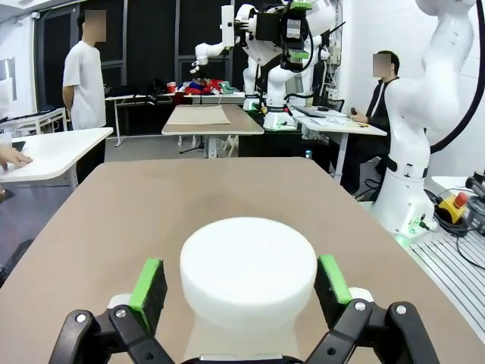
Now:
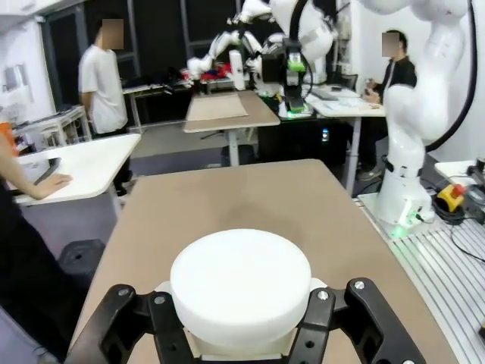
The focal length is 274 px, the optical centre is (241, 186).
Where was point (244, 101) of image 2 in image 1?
[227, 112]
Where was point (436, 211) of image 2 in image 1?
[438, 222]
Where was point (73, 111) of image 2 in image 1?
[54, 112]
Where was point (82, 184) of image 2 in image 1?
[39, 166]
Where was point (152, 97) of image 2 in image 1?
[135, 107]
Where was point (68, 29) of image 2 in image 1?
[60, 29]
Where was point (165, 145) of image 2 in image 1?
[143, 157]
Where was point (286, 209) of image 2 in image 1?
[274, 201]
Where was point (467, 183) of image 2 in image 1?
[468, 194]
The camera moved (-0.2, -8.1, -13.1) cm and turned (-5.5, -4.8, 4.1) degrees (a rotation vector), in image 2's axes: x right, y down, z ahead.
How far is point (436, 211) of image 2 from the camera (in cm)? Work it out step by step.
Match in image 1: (438, 222)
Lens distortion: too large to triangulate
Depth ≈ 75.6 cm
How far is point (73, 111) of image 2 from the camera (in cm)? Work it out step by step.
Match in image 1: (54, 112)
Lens distortion: too large to triangulate
Depth ≈ 333.5 cm
